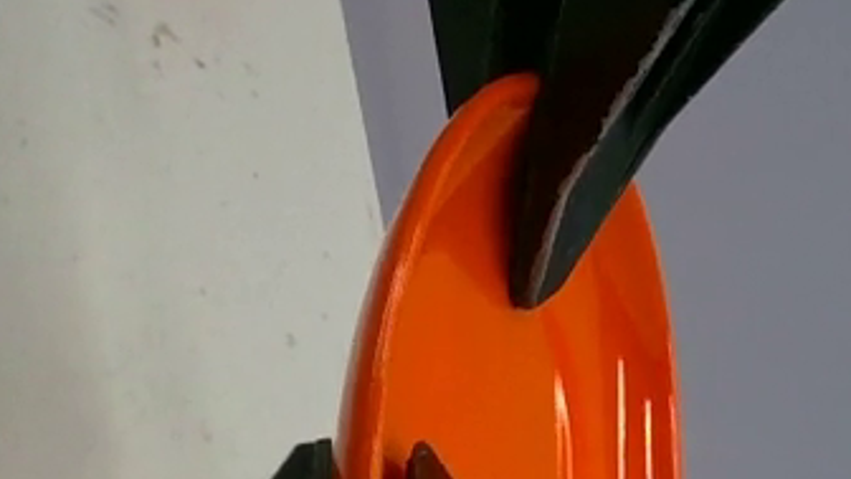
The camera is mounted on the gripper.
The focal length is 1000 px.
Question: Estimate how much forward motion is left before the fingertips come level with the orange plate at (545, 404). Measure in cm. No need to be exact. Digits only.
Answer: 4

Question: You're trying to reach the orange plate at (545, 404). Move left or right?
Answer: right

